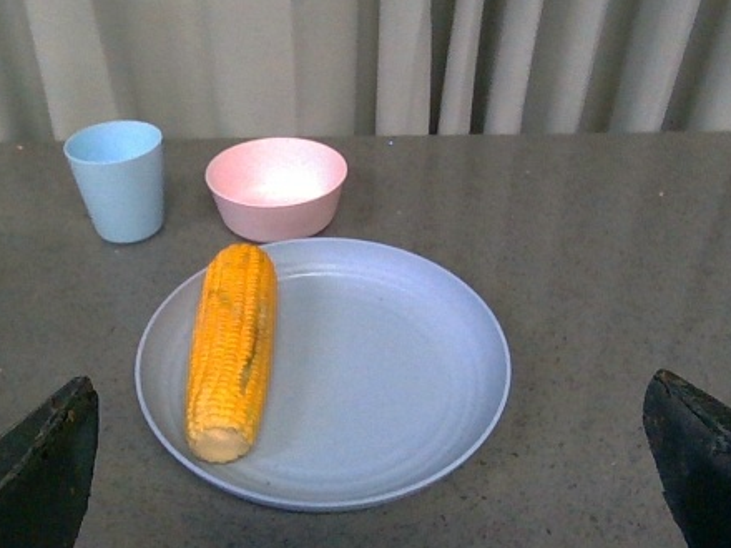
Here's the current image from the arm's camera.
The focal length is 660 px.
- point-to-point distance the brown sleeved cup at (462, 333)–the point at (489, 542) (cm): Can't see any brown sleeved cup
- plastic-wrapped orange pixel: Not in this picture
- corn position in the image: (233, 351)
- point-to-point distance the plate at (399, 367)–the point at (29, 381) (cm): 23.5
- distance from camera to the point at (233, 95) (cm): 67.6
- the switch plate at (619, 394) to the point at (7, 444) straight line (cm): Not in view
